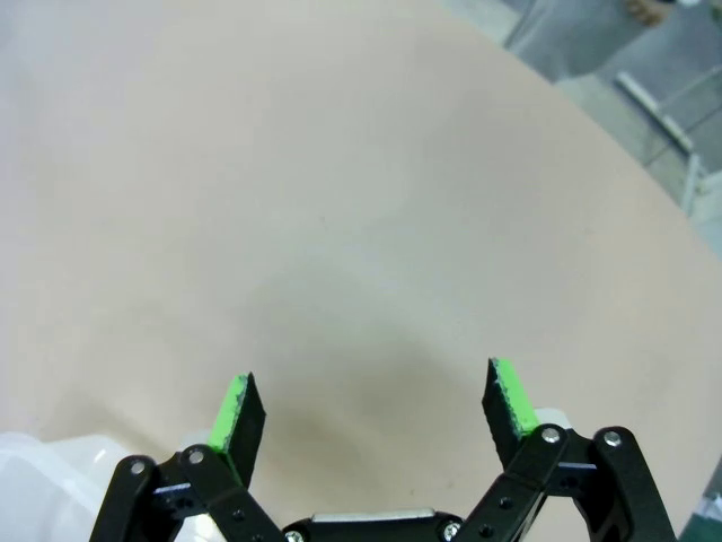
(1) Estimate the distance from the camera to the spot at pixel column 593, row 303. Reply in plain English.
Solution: That's 28.3 centimetres.
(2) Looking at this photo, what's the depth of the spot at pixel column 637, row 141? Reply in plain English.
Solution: I'd say 135.4 centimetres.
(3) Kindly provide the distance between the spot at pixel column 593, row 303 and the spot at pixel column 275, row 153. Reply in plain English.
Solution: Estimated: 26.0 centimetres.
